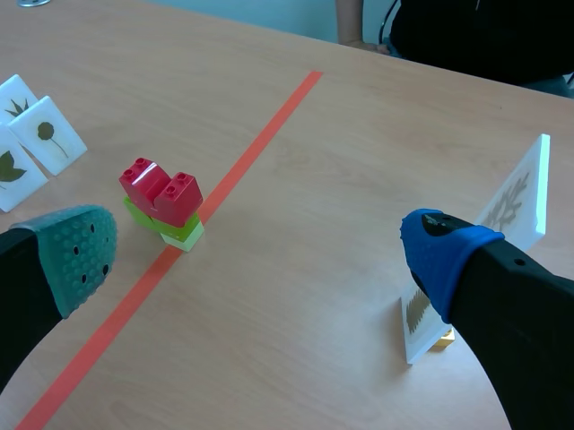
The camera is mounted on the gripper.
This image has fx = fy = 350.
the surface at (239, 40) camera depth ... 24.9 in
the surface at (505, 368) camera distance ... 3.0 in
lens-to-surface at (114, 292) distance ... 13.9 in
lens-to-surface at (560, 83) distance ... 28.1 in
direct distance the surface at (114, 292)–the surface at (395, 219) ... 12.3 in
how much farther the surface at (312, 275) is than the surface at (415, 300) ... 2.5 in
camera-to-surface at (395, 219) distance ... 16.0 in
d(the surface at (505, 368), the surface at (239, 40)) ... 26.4 in
